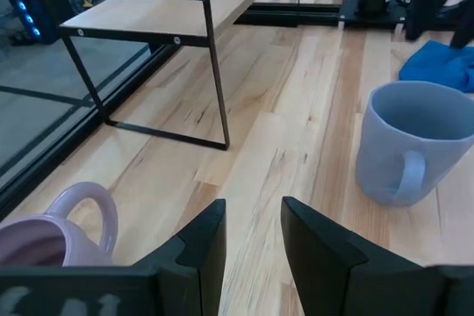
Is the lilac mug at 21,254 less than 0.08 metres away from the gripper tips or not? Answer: nope
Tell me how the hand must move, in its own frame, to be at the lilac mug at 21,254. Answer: left 0.155 metres / down 0.075 metres / forward 0.067 metres
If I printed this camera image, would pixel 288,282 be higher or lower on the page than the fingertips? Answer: lower
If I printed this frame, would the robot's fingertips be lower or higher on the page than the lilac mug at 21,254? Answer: higher
